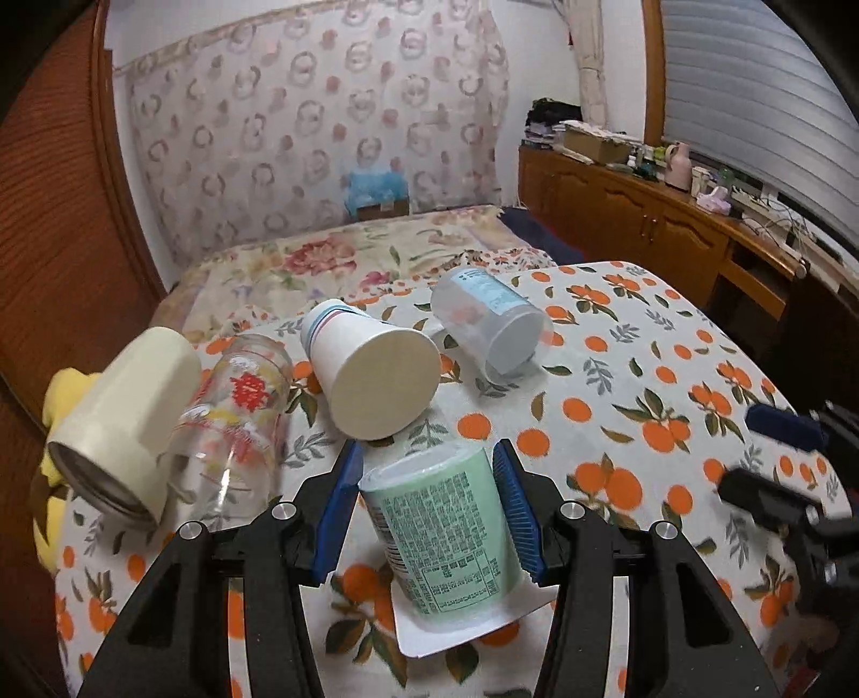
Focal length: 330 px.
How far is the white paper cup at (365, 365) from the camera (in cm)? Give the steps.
True size ≈ 6.4 cm
Opposite edges: (340, 430), (383, 321)
Apparent size = √((383 − 340)² + (430 − 321)²) = 117 px
Distance = focal length × true size / apparent size = 330 × 6.4 / 117 = 18.1 cm
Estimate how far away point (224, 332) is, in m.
0.69
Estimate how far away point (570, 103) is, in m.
1.51
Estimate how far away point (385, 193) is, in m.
1.73
